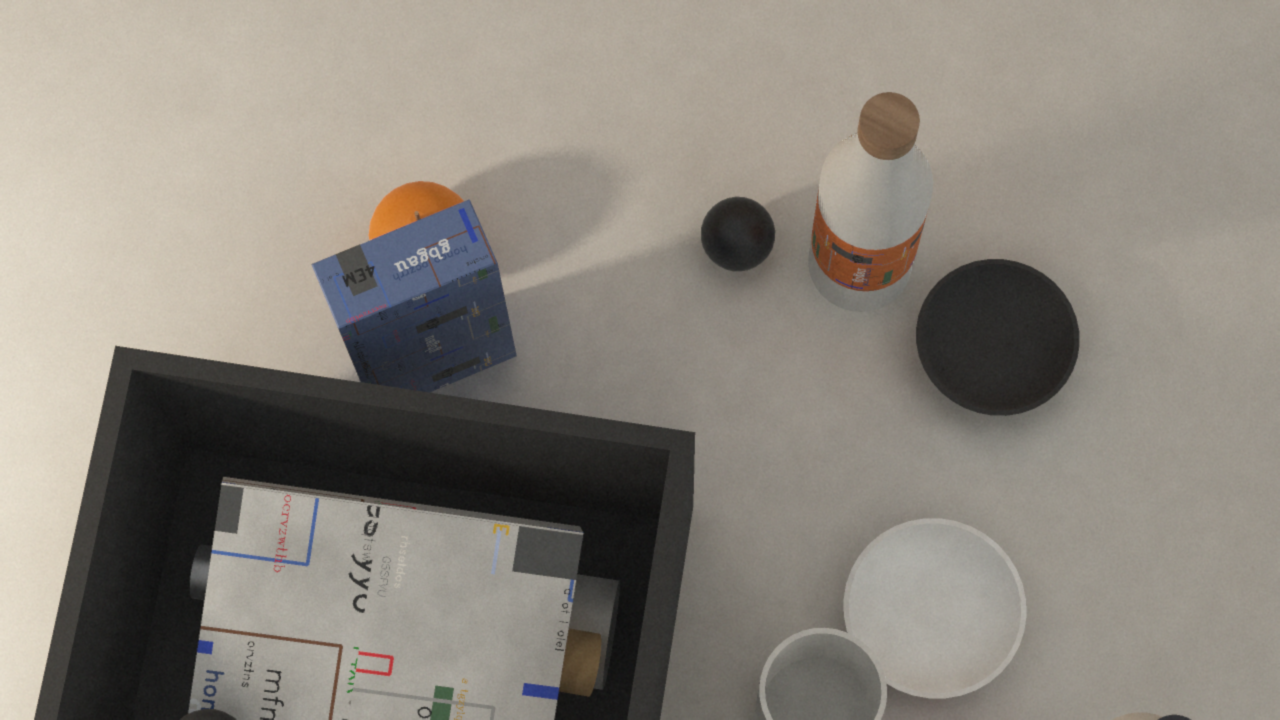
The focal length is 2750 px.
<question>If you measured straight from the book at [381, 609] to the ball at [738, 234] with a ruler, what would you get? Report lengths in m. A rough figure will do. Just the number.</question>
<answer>0.3</answer>
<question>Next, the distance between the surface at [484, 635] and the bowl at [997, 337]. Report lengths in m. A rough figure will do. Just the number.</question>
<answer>0.4</answer>
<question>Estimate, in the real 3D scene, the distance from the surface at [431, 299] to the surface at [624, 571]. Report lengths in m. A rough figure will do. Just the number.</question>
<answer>0.2</answer>
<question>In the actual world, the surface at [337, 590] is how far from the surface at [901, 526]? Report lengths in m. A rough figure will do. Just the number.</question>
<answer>0.3</answer>
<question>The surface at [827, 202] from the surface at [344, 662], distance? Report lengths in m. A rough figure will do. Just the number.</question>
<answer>0.3</answer>
